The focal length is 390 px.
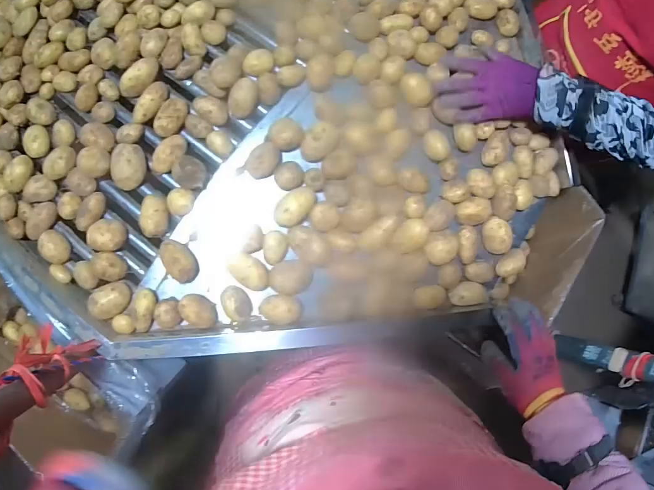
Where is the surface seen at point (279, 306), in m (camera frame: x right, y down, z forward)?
(-0.060, 0.075, 0.481)

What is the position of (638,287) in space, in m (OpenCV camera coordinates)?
(1.271, 0.151, 1.221)

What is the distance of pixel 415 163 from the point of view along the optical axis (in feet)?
1.74

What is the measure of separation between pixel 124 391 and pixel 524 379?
1.695 ft

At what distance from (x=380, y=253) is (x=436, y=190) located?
13.7 cm

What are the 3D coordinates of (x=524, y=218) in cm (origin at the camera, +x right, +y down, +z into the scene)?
(32.0, -4.9, 58.0)

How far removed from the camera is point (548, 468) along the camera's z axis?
0.32 metres

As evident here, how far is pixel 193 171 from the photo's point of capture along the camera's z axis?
0.47 metres

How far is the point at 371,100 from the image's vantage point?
1.685ft

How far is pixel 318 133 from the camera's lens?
1.636 feet

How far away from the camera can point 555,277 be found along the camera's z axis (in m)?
0.76

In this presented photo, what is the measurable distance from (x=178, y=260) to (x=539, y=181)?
551 mm

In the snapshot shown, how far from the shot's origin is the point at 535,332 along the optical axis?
0.44 m

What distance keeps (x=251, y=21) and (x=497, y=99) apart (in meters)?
0.38

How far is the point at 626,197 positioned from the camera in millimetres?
1396

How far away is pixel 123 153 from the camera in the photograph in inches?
17.59

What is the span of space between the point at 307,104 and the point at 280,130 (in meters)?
0.07

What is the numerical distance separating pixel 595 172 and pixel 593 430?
1493 mm
